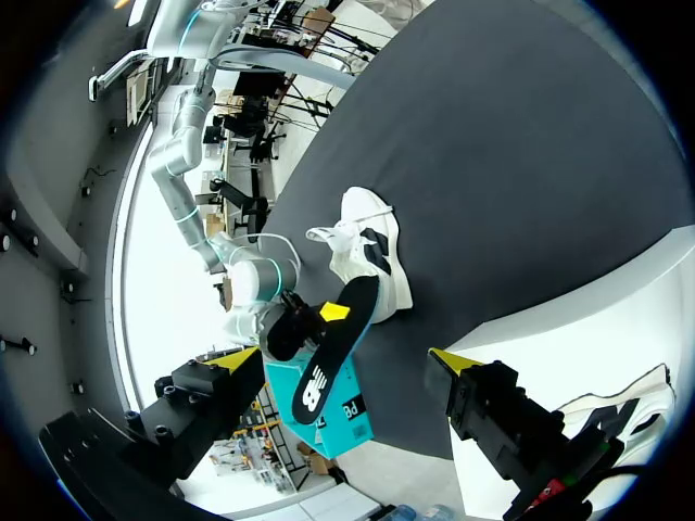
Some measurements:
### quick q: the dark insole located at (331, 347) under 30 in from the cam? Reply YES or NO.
YES

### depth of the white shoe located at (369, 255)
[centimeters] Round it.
41

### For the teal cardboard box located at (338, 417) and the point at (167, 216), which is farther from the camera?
point at (167, 216)

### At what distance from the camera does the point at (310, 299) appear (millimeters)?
774

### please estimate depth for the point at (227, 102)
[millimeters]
2574

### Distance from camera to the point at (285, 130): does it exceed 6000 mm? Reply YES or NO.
NO

